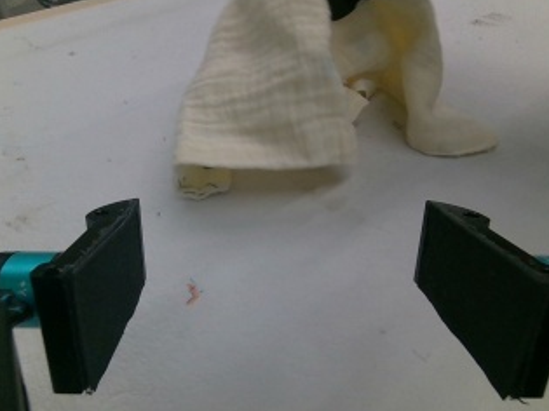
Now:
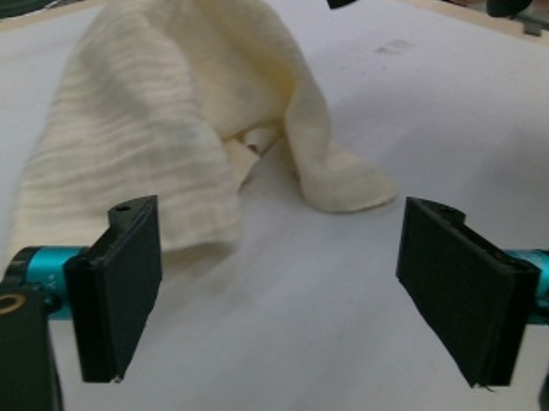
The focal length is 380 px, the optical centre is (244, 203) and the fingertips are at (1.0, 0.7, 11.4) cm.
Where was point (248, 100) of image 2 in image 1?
[364, 52]
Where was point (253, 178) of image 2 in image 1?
[359, 123]
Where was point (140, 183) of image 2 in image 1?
[284, 107]
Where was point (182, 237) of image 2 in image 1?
[316, 157]
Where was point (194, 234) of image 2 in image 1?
[326, 155]
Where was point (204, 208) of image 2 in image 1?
[335, 134]
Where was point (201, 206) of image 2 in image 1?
[332, 132]
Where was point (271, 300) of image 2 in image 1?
[380, 219]
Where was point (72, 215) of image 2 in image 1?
[225, 131]
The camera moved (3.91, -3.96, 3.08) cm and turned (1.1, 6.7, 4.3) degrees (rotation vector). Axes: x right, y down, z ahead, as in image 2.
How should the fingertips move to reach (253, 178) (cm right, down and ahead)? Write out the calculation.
Match in image 1: (359, 123)
Lens distortion: small
Corrected for the turn = (359, 123) rotated by (-1.1, -6.7, -4.3) degrees = (306, 126)
Disparity in x = 306 − 253 = 53 px
Pixels from centre = 306 − 244 = 62 px
Depth = (focal length × move right − pixels from centre × move ahead) / disparity = (380 × 3.91 − 62 × 3.08) / 53 = (1485.8 − 190.96) / 53 = 1294.84 / 53 = 24.4 cm
Right of the camera = (x − centre x) × depth / focal length = (253 − 244) × 24.4 / 380 = 0.6 cm
Down from the camera = (y − centre y) × depth / focal length = (178 − 203) × 24.4 / 380 = -1.6 cm
From the fingertips = (right, down, depth) − fingertips = (0.6, -1.6, 24.4) − (1.0, 0.7, 11.4) = (-0.4, -2.3, 13.0) cm
Would closing now pinch that exact spot? no
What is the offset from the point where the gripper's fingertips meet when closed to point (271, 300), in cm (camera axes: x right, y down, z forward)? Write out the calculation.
Match in image 1: (380, 219)
Lens distortion: small
Corrected for the turn = (380, 219) rotated by (-1.1, -6.7, -4.3) degrees = (333, 217)
Disparity in y = 217 − 300 = -83 px
Pixels from centre = 217 − 203 = 14 px
Depth = (focal length × move down − pixels from centre × move ahead) / disparity = (380 × (-3.96) − 14 × 3.08) / (-83) = (-1504.8 − 43.12) / (-83) = -1547.92 / (-83) = 18.6 cm
Right of the camera = (x − centre x) × depth / focal length = (271 − 244) × 18.6 / 380 = 1.3 cm
Down from the camera = (y − centre y) × depth / focal length = (300 − 203) × 18.6 / 380 = 4.7 cm
From the fingertips = (right, down, depth) − fingertips = (1.3, 4.7, 18.6) − (1.0, 0.7, 11.4) = (0.3, 4.0, 7.2) cm
Would closing now pinch that exact spot? no
